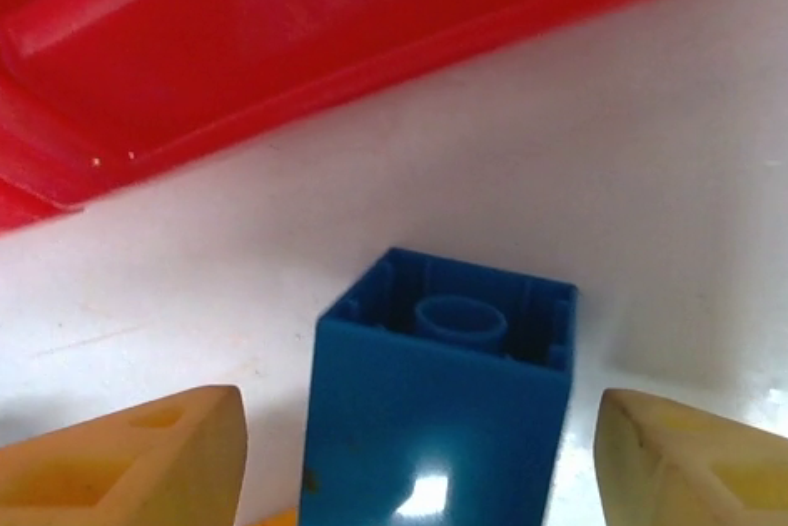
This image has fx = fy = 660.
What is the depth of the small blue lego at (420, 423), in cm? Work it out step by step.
Real size ≈ 3.1 cm
Edges: (309, 412), (558, 438)
Apparent size = √((558 - 309)² + (438 - 412)²) = 250 px
Depth = focal length × real size / apparent size = 660 × 3.1 / 250 = 8.2 cm
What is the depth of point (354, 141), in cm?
10.8
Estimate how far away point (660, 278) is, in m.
0.10
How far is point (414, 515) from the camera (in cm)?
8.2
